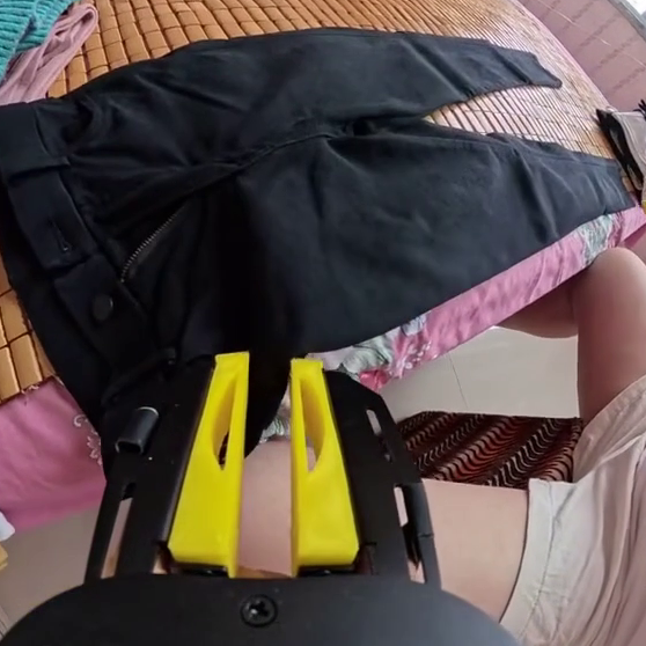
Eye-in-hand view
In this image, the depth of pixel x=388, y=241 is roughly 27 cm.
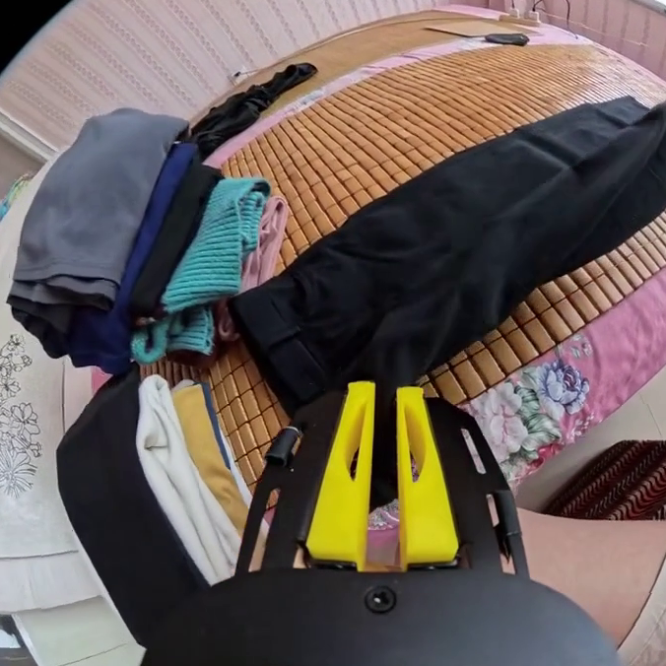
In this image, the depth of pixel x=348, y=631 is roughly 3 cm.
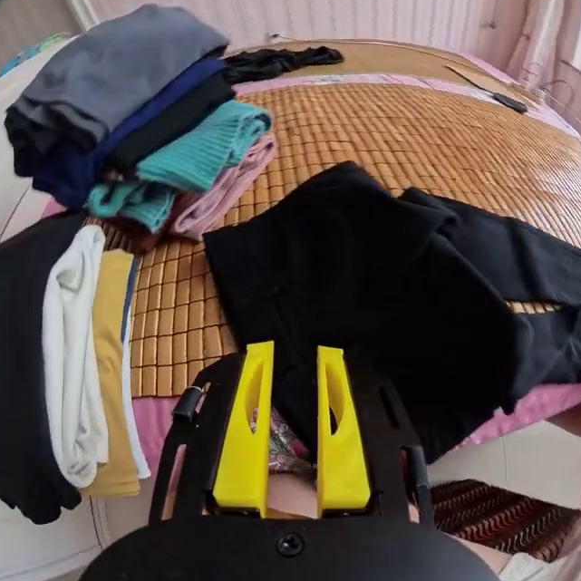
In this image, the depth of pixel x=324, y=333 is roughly 29 cm.
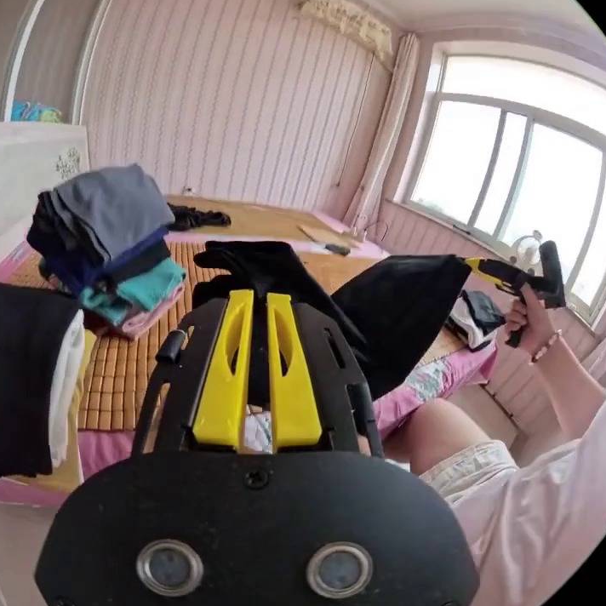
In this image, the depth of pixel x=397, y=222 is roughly 239 cm.
